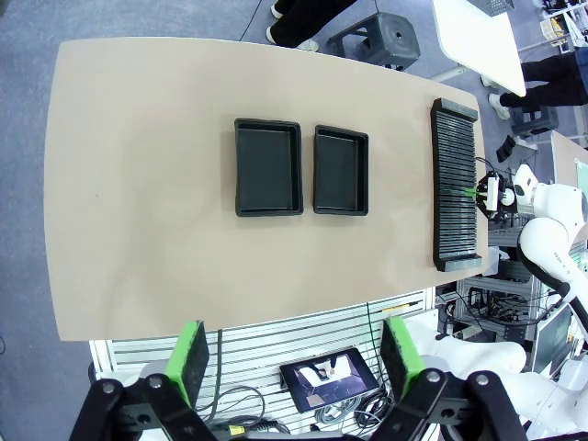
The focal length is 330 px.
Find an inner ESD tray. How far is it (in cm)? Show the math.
Location: (268, 144)
Endpoints: (237, 167), (301, 167)
Size in the image = 301 - 237 = 64 px
True size: about 13.1 cm
Depth = focal length * true size / size in the image = 330 * 13.1 / 64 = 67.5 cm
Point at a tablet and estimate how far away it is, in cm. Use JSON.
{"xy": [319, 381], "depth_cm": 80.9}
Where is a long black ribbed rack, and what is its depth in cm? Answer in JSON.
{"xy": [452, 119], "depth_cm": 85.6}
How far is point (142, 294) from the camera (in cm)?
57.0
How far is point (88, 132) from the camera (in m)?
0.517
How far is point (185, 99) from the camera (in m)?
0.590
